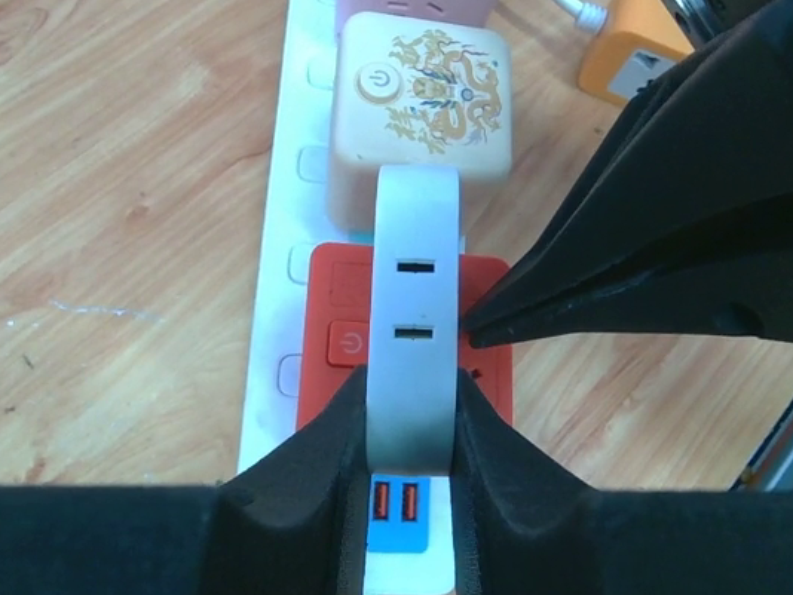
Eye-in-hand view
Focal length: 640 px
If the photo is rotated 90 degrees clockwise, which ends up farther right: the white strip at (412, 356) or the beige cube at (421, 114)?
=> The beige cube
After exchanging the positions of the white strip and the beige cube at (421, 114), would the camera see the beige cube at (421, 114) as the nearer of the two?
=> Yes
